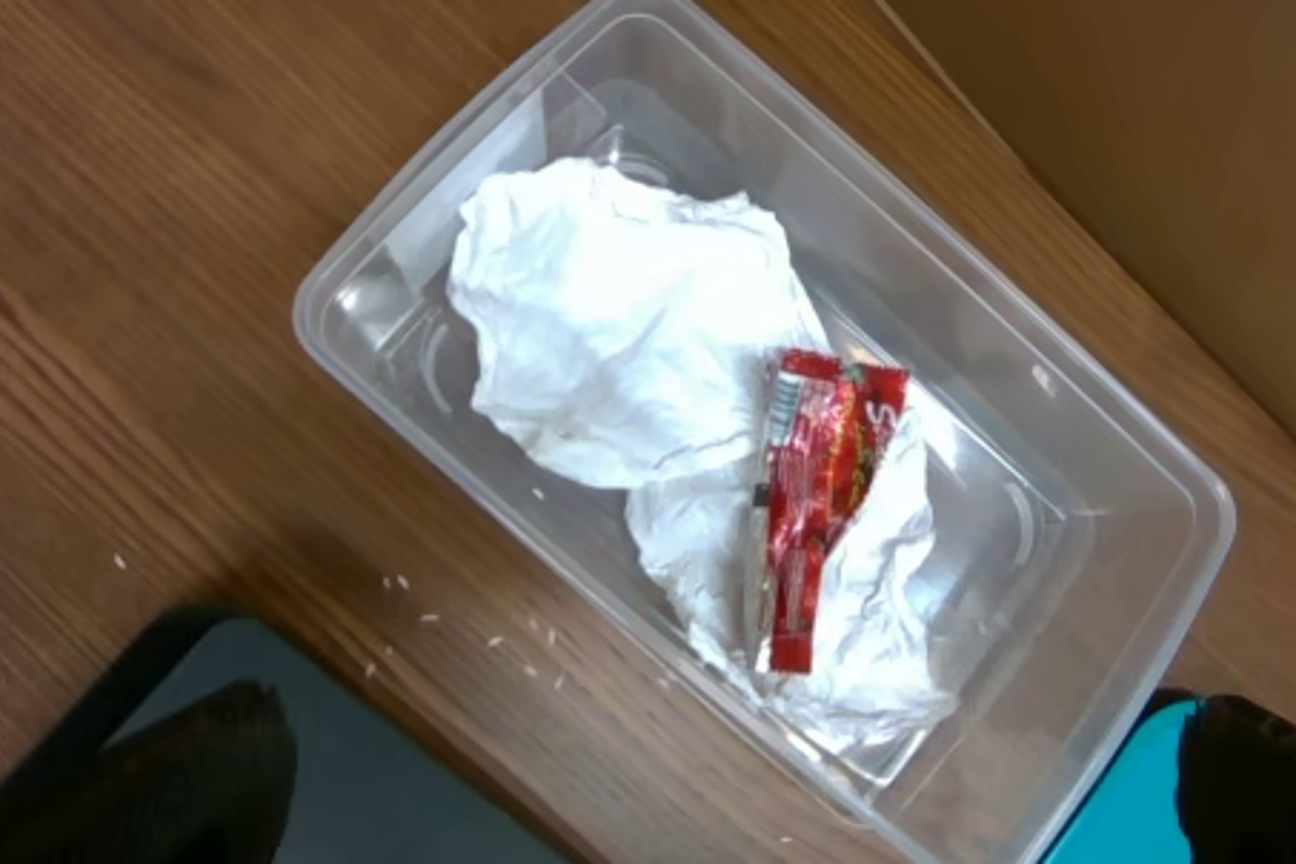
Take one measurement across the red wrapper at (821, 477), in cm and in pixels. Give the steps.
True span ≈ 13.2 cm
Edge pixels: (785, 670), (844, 363)
Span in pixels = √((844 − 785)² + (670 − 363)²) = 313 px
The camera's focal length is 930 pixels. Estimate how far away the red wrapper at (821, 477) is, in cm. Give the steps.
Depth = focal length × true span ÷ span in pixels = 930 × 13.2 ÷ 313 = 39.2 cm
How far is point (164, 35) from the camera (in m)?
0.403
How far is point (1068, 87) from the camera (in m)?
0.443
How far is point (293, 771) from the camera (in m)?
0.096
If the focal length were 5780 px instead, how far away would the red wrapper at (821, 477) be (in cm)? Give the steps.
Depth = focal length × true span ÷ span in pixels = 5780 × 13.2 ÷ 313 = 243.8 cm
